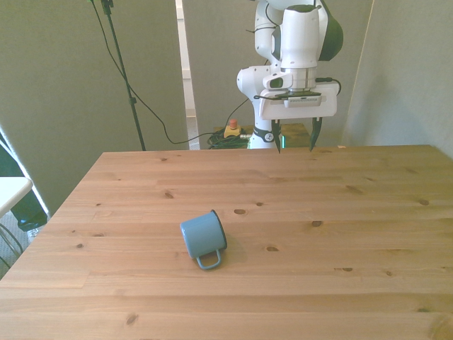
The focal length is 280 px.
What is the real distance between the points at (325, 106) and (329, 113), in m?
0.022
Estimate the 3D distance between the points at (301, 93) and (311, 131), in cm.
11.4
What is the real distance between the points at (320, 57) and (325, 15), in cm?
11.5
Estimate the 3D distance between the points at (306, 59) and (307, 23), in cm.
7.1
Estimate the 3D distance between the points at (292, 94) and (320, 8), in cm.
26.7
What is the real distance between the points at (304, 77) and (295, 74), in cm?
2.1
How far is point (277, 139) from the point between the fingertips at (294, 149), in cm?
6.4
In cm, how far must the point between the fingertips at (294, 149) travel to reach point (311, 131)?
6.8
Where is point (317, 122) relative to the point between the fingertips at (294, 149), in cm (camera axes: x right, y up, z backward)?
4.8, 6.7, 4.6
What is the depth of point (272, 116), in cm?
71.4
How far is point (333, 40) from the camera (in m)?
0.687
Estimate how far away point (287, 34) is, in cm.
62.2
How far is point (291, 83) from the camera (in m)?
0.656
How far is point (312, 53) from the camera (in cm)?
63.1
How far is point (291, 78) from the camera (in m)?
0.651
